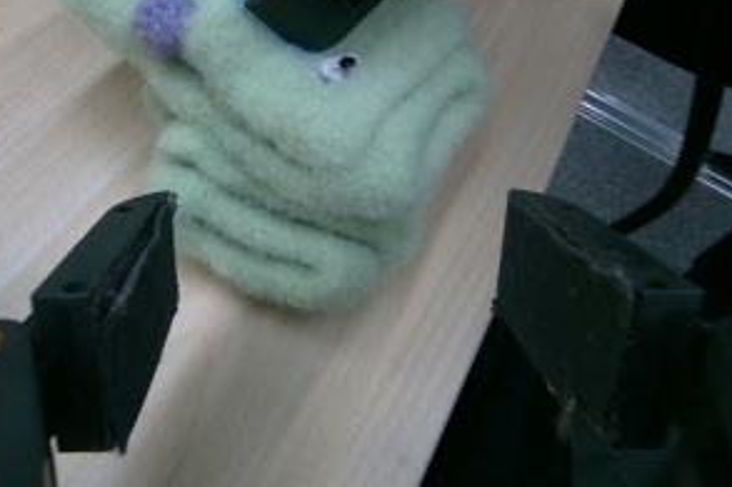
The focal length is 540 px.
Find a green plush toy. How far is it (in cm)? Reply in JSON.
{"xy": [311, 141], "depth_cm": 12.2}
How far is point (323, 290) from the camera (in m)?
0.14
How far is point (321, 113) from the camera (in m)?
0.12
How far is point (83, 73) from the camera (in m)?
0.17
